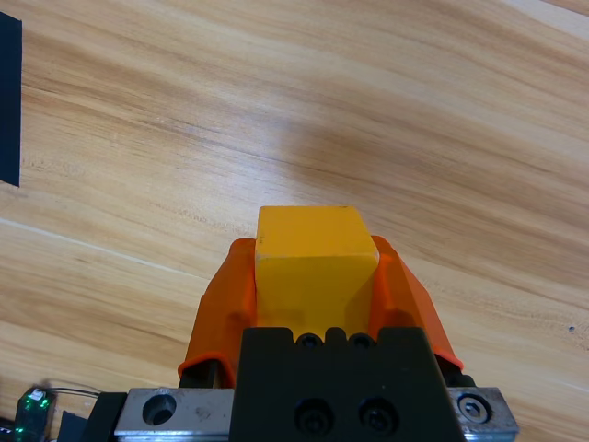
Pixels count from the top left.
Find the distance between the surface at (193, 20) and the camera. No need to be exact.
20 centimeters
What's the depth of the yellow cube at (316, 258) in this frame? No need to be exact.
12 centimeters
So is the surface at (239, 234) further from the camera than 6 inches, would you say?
Yes
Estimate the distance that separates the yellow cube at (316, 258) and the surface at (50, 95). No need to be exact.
21 centimeters
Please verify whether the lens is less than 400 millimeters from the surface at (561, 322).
Yes
